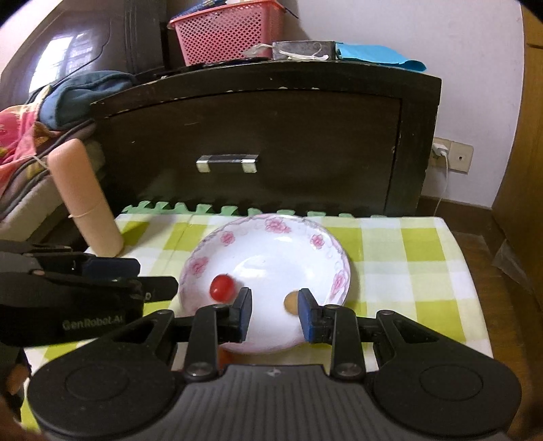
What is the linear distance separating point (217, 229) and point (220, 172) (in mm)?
90

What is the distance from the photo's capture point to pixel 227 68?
0.261m

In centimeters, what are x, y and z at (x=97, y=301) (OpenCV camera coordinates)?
(-8.4, 3.1, 9.6)

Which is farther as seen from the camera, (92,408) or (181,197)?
(181,197)

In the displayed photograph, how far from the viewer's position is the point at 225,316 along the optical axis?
102 millimetres

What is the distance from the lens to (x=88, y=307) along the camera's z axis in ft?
0.290

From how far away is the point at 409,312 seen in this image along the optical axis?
0.237m

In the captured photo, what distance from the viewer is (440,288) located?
0.809ft

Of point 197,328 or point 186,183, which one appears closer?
point 197,328

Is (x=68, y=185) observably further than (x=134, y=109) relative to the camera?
No

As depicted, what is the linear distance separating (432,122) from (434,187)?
1.766 feet

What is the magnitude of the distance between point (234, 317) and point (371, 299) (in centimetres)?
20.3

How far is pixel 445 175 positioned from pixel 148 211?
0.811 meters

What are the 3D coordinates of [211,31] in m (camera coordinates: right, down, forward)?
(-0.136, -0.449, 0.407)

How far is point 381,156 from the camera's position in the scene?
29.4 centimetres

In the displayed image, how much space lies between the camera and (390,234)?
0.318 meters

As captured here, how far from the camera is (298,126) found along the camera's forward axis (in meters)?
0.298

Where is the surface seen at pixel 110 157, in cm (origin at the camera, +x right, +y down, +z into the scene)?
(-31.6, -15.3, 40.0)

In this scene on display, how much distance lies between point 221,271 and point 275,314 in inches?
3.50

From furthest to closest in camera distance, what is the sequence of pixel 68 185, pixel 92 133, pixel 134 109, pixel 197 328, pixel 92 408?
pixel 92 133, pixel 134 109, pixel 68 185, pixel 197 328, pixel 92 408

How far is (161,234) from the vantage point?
0.376m

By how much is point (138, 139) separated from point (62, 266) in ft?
0.995

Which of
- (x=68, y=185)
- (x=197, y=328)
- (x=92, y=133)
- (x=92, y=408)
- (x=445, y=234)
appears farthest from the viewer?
(x=92, y=133)
